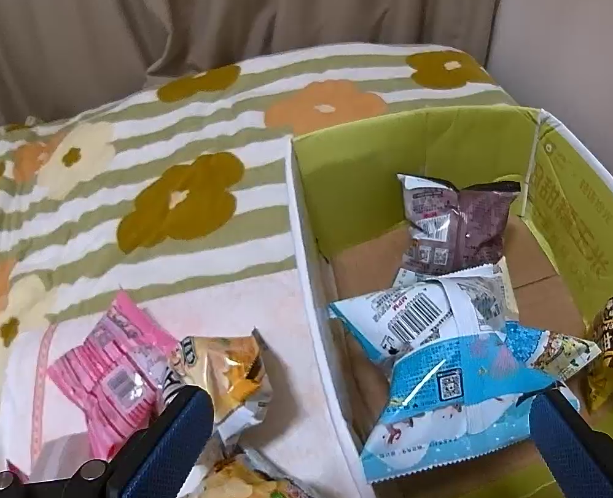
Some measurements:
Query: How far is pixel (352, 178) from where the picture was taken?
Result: 32.4 cm.
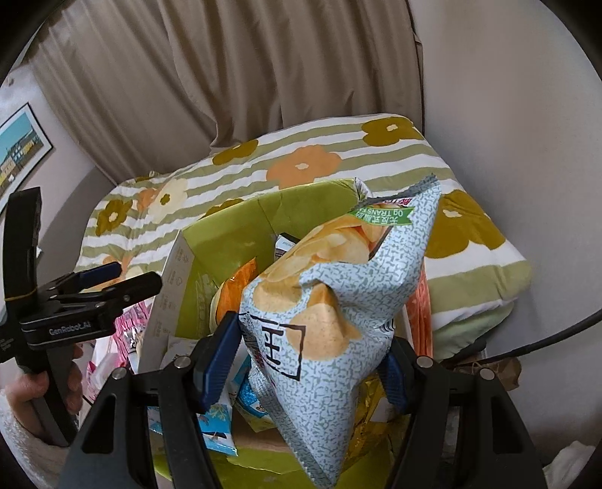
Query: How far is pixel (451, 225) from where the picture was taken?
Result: 44.2 cm.
